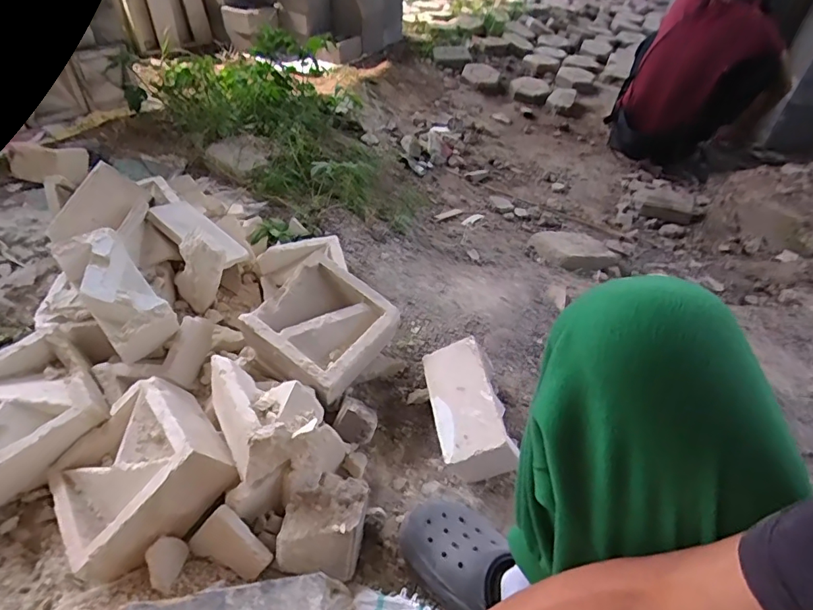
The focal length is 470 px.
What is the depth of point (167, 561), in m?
0.61
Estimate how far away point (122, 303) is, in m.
0.75
